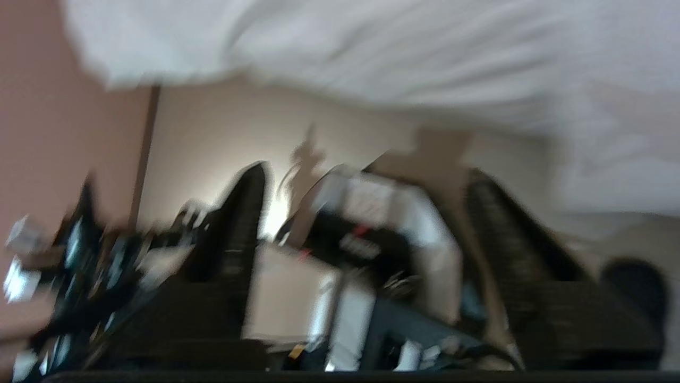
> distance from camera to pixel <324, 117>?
Looks like 120.6 cm.
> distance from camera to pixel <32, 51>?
Looks like 155.4 cm.
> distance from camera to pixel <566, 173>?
Looks like 37.2 cm.
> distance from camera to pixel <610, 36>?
Looks like 25.7 cm.
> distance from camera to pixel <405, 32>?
Looks like 39.2 cm.
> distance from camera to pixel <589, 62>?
Looks like 27.5 cm.
